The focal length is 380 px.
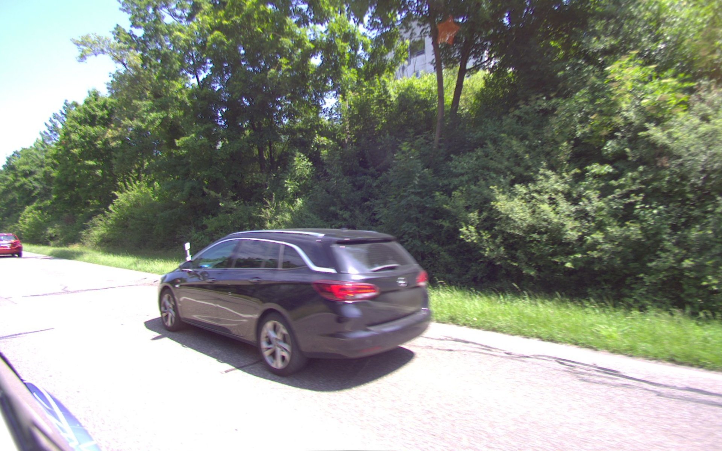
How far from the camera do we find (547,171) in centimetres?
833

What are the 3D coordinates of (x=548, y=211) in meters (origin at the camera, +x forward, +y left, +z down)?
(7.07, -3.63, -0.23)

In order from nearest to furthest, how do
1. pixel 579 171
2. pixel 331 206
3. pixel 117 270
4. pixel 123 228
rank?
pixel 579 171 < pixel 331 206 < pixel 117 270 < pixel 123 228

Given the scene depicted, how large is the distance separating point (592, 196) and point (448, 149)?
17.2 feet

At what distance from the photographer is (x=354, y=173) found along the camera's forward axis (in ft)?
48.4

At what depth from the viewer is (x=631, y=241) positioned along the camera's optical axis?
677 cm

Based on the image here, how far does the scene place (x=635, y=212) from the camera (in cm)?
697

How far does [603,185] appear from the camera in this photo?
288 inches

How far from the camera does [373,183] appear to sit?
46.3 feet

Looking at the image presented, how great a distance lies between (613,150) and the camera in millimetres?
7909

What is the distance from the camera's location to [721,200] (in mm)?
6158

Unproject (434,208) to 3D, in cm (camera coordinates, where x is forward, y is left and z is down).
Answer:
(967, -203, -41)

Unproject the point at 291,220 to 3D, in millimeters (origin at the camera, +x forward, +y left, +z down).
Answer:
(15232, 2602, -144)

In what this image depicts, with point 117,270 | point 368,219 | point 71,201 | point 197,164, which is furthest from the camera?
point 71,201

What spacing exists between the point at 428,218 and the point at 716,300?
5787mm

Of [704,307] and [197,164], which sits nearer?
[704,307]

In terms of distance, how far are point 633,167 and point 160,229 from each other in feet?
81.3

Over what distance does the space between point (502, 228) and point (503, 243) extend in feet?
1.06

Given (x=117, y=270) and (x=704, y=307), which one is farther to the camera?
(x=117, y=270)

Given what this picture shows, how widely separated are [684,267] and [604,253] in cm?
113

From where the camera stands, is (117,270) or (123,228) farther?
(123,228)

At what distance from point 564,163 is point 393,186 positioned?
15.9ft

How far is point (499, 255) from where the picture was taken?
32.1 feet
